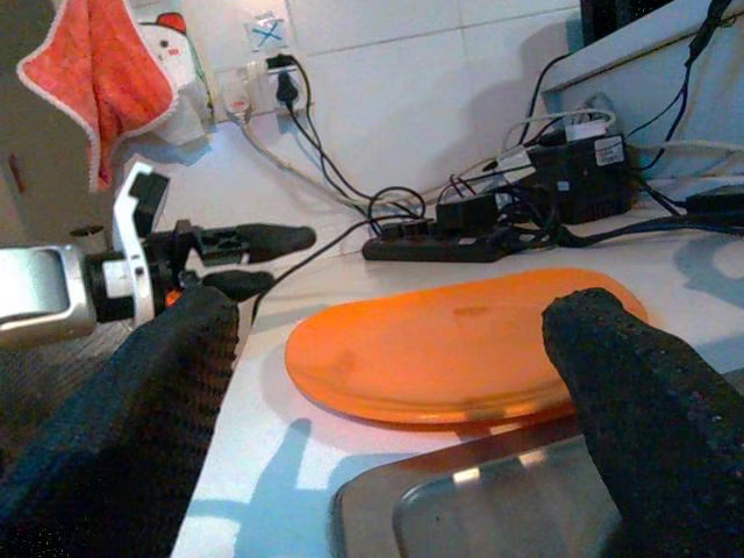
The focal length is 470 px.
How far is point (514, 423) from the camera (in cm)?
19.9
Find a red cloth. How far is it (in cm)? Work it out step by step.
Pixel: (109, 69)
Endpoints: (60, 110), (149, 50)
Span in the image = sqrt((149 - 60)**2 + (110 - 50)**2) = 107 px
Physical span ~ 14.0 cm
Depth = focal length * physical span / span in the image = 470 * 14.0 / 107 = 61.5 cm
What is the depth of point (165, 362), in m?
0.071
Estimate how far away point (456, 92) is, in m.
0.785
